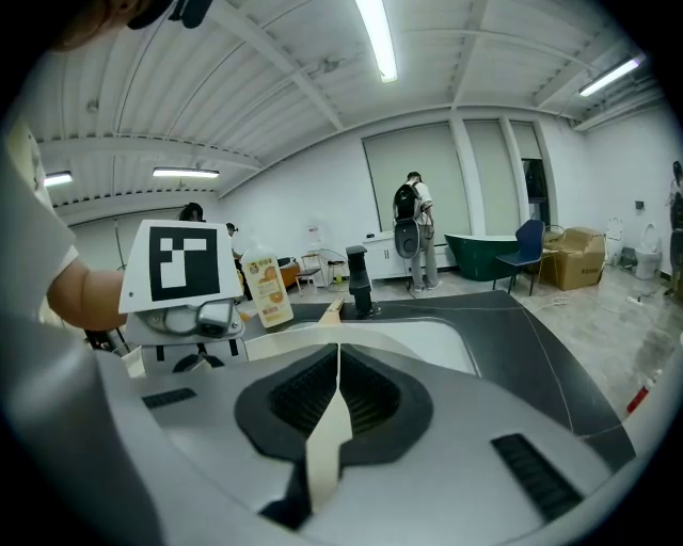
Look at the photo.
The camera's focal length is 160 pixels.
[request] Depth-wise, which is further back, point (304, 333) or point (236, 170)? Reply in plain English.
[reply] Point (236, 170), it's more distant.
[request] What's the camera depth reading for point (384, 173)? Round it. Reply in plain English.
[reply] I'd estimate 260 centimetres.
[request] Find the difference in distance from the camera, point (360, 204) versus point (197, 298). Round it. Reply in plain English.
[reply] My estimate is 274 centimetres.
